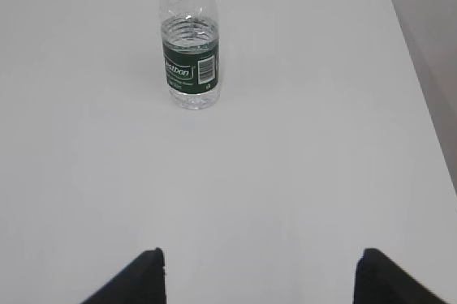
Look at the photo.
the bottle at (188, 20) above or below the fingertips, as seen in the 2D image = above
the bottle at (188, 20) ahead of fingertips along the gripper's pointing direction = 32.9 cm
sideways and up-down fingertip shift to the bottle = 6.2 cm to the left; 5.3 cm up
